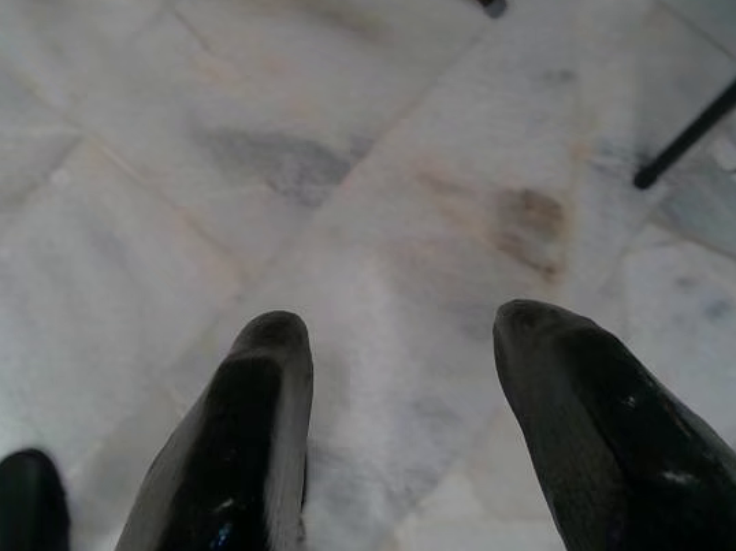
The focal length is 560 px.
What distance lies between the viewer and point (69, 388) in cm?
62.4

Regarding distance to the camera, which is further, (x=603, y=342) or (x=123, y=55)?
(x=123, y=55)

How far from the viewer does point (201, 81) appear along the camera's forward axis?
68.7cm

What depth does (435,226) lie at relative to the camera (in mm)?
685

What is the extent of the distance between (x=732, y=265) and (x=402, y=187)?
1.425 ft

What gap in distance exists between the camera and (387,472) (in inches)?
25.11

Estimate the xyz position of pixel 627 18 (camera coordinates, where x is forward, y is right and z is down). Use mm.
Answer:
(801, 376, -373)

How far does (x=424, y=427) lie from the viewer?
0.649 metres

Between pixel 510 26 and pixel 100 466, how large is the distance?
0.757m

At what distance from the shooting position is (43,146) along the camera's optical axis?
0.661 m

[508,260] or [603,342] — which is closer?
[603,342]

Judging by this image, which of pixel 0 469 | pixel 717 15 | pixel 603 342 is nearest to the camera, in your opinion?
pixel 603 342

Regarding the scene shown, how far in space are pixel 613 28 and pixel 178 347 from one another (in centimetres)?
73.7

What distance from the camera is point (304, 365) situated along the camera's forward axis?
9.0 cm

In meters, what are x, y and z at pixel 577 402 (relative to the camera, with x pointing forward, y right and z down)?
(0.069, 0.026, 0.016)

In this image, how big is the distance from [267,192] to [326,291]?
0.143 m

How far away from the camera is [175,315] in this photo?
0.644 metres

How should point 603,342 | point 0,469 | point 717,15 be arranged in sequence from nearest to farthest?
1. point 603,342
2. point 0,469
3. point 717,15

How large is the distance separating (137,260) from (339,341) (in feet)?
0.854

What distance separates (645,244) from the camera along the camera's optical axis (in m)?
0.708

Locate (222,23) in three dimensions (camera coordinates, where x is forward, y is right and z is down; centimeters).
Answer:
(70.3, -18.9, -32.7)

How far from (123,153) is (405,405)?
458mm
